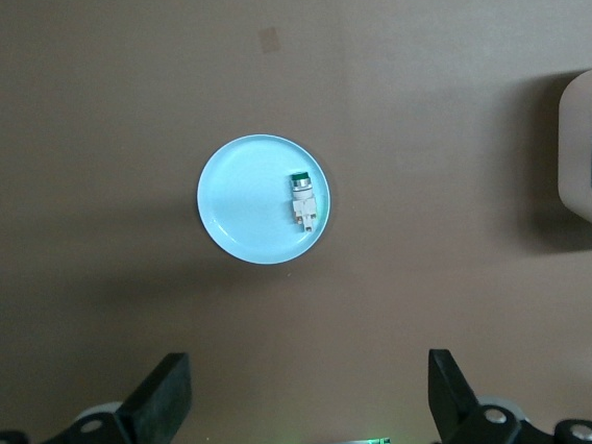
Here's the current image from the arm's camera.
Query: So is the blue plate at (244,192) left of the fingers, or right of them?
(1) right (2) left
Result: 2
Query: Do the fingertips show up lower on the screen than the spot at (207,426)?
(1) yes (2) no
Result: 2
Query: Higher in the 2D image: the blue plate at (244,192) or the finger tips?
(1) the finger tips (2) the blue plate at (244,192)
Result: 2
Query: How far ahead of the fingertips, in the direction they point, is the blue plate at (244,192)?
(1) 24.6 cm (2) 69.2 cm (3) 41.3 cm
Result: 3
